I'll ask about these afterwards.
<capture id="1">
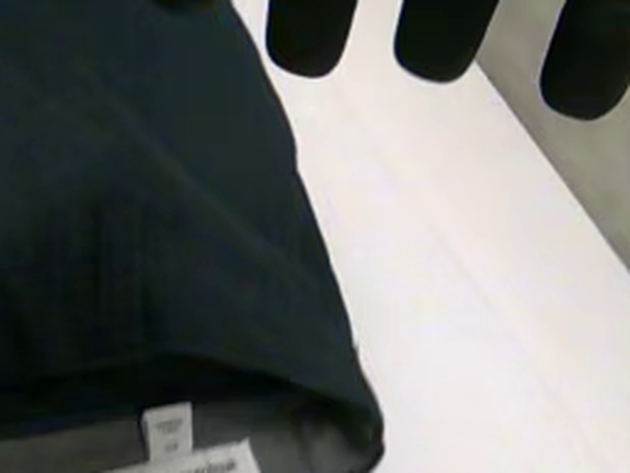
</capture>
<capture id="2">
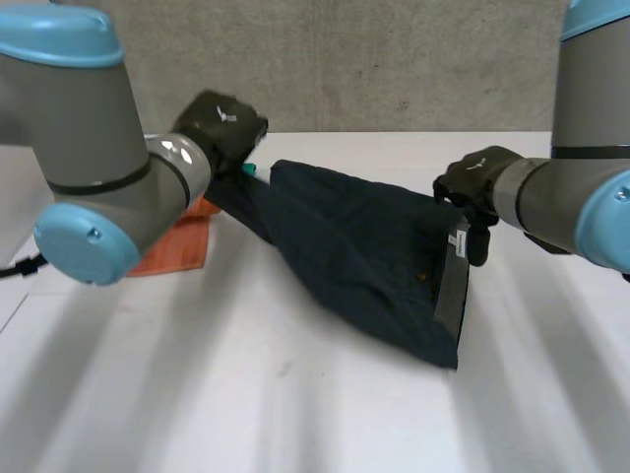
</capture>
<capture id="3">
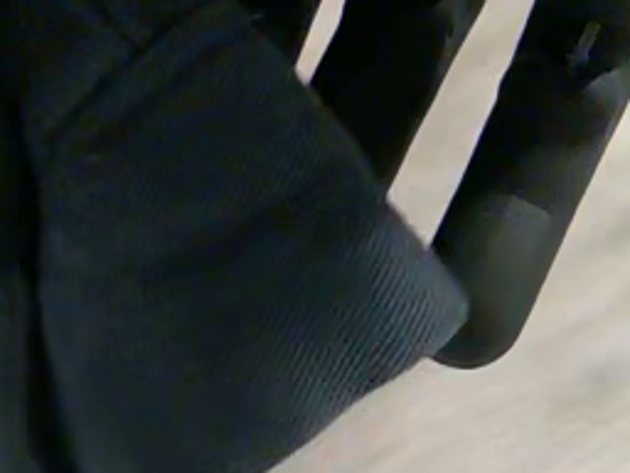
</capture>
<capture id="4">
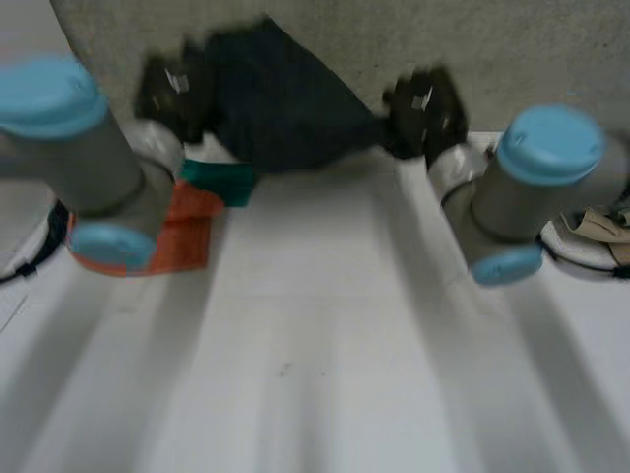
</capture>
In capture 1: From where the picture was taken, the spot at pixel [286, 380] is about 35.5 cm away.
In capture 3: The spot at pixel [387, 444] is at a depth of 52.0 cm.
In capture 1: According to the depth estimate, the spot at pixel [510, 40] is 67.7 cm from the camera.
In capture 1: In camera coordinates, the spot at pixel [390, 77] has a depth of 58.7 cm.
